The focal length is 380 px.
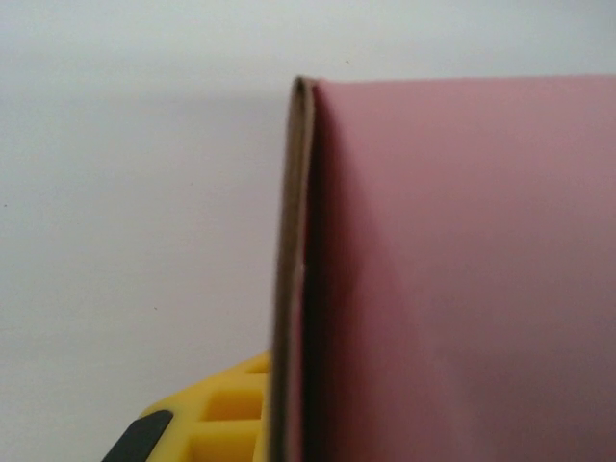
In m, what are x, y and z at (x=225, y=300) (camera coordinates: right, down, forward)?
(-0.049, 0.043, 0.233)

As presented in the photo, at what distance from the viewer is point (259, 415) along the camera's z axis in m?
0.074

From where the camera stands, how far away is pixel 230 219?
25.3 cm

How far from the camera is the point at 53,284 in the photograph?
21.1 cm

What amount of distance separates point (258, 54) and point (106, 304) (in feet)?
0.743

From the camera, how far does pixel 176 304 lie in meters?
0.225

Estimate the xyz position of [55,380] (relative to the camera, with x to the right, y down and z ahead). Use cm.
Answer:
(-13.0, 7.8, 19.5)

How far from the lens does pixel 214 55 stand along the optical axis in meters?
0.300

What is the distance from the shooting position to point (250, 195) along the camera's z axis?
0.264 metres

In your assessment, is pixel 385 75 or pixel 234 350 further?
pixel 385 75

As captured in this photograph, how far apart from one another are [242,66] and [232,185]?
0.108m

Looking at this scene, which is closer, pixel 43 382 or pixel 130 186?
pixel 43 382

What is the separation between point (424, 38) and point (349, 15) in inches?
3.21

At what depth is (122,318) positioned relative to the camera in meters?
0.214

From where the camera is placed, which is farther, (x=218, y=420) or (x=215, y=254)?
(x=215, y=254)

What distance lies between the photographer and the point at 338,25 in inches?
13.90

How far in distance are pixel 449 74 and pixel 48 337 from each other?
0.391 metres

